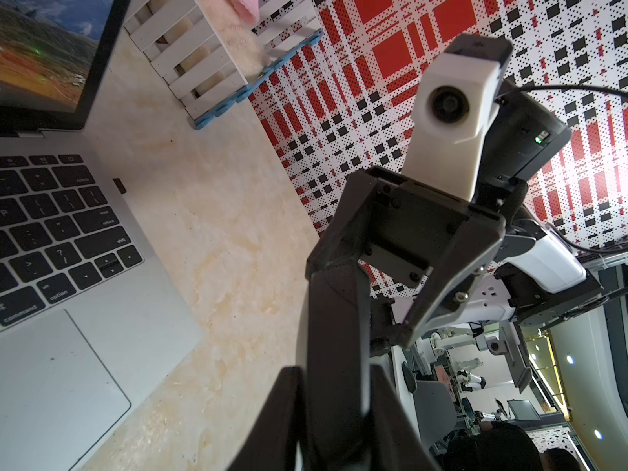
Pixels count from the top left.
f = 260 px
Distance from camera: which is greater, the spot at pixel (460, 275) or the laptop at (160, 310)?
The laptop at (160, 310).

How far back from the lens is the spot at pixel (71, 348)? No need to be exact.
191mm.

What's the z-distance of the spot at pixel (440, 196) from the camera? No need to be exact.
174mm.

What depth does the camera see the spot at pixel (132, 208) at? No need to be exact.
275mm.

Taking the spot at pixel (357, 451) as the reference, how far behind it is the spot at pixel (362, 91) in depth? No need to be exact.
558mm.

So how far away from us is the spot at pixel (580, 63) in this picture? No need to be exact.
518mm.

